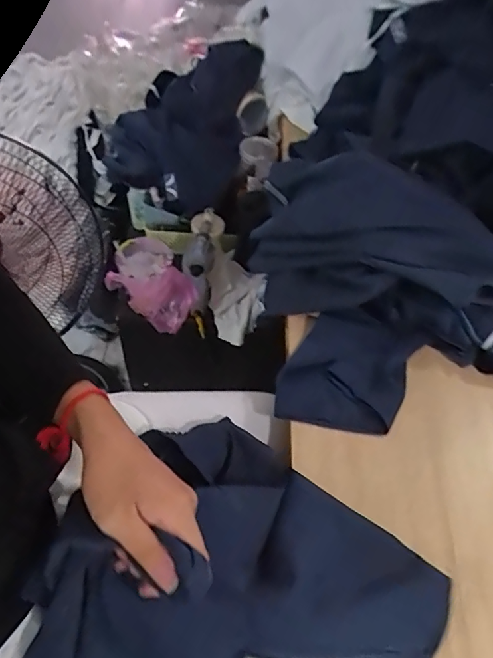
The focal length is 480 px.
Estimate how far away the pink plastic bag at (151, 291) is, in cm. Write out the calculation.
Edge pixels: (117, 247), (192, 311)
Physical size ≈ 21.7 cm
Size in the image = √((192 − 117)² + (311 − 247)²) = 99 px
Depth = focal length × physical size / size in the image = 480 × 21.7 / 99 = 105.2 cm
